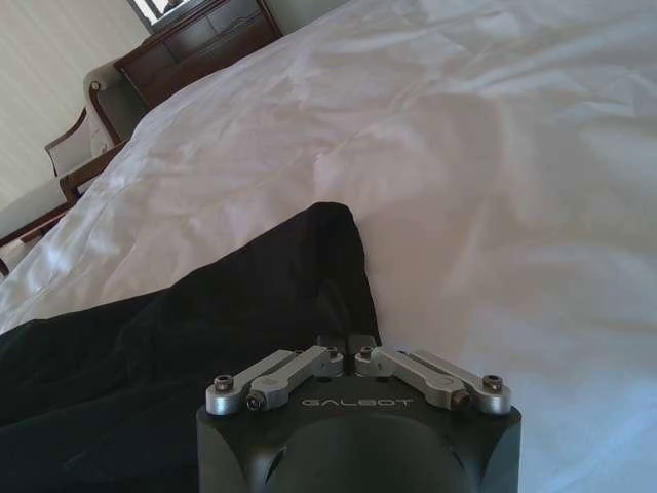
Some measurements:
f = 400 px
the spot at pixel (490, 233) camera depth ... 10 inches.
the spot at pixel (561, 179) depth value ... 10 inches.
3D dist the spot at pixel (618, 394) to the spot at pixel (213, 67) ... 127 inches.
